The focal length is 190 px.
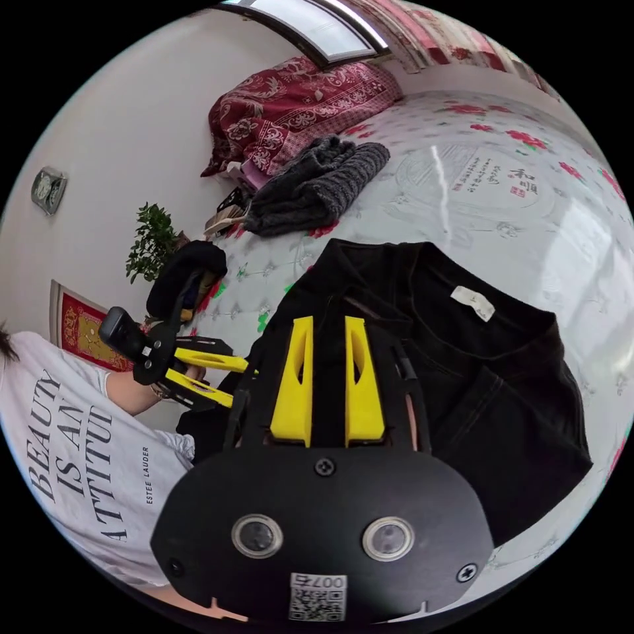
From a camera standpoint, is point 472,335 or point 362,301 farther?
point 362,301

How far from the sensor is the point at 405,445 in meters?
0.052

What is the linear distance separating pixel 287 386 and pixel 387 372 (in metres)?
0.045

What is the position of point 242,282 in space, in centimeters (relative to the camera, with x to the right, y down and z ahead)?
(-21.6, -11.9, 50.2)

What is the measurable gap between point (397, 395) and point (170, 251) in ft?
3.825

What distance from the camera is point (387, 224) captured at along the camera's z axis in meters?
0.293

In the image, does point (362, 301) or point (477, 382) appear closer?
point (477, 382)

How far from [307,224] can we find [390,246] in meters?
0.241

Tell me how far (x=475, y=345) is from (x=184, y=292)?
0.770 metres

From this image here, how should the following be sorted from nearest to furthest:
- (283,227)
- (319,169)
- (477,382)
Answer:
(477,382) < (319,169) < (283,227)

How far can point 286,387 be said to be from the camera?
0.249 ft

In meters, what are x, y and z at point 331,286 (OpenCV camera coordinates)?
(0.019, -0.057, 0.275)

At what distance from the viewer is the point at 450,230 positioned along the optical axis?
22.1 centimetres

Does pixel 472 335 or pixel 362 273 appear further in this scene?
pixel 362 273

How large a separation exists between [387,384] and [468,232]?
0.283 metres

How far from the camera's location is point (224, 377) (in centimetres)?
38.7

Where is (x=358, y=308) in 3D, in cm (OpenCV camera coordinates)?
(5.6, -2.3, 25.3)

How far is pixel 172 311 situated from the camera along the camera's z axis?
56.8 cm

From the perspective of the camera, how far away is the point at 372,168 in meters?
0.334

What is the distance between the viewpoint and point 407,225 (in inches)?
10.56

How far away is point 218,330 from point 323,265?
0.373 meters

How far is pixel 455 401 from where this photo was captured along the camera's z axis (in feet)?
0.489

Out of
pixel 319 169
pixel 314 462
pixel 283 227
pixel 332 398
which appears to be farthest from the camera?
pixel 283 227
